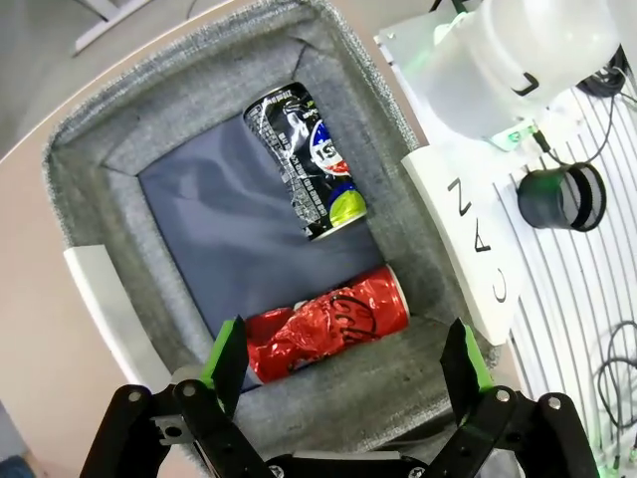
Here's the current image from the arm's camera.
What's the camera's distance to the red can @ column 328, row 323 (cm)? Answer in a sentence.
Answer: Measured from the camera, the red can @ column 328, row 323 is 25.1cm away.
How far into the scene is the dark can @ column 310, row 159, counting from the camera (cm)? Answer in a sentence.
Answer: The dark can @ column 310, row 159 has a depth from the camera of 24.2cm.
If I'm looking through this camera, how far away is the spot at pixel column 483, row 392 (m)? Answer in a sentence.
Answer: The spot at pixel column 483, row 392 sits 0.093m from the camera.
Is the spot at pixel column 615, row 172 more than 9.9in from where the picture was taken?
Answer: Yep.
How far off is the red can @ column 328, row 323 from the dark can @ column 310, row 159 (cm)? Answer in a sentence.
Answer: Measured point to point, the dark can @ column 310, row 159 and the red can @ column 328, row 323 are 11.4cm apart.
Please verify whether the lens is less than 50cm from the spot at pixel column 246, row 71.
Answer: Yep.
